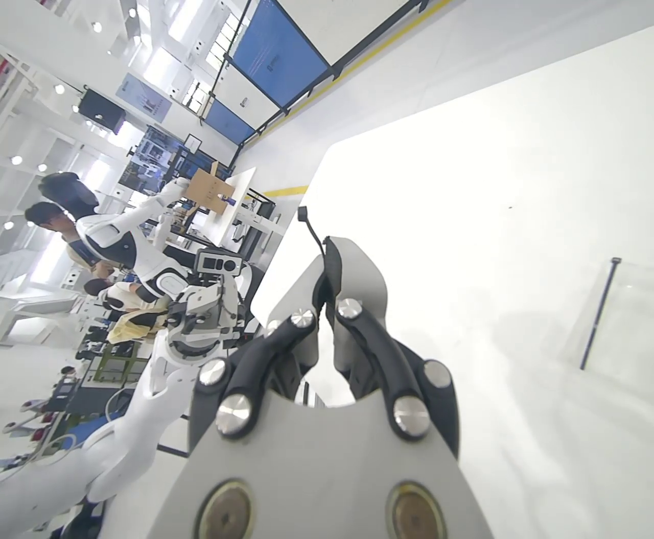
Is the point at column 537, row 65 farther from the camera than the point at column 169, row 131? No
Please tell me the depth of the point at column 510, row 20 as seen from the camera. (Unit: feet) 4 ft
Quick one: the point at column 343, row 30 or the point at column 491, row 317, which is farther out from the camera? The point at column 343, row 30
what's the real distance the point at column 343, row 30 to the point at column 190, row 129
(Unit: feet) 11 ft
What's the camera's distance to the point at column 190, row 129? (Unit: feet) 14 ft
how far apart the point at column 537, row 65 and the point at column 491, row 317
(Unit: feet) 5 ft
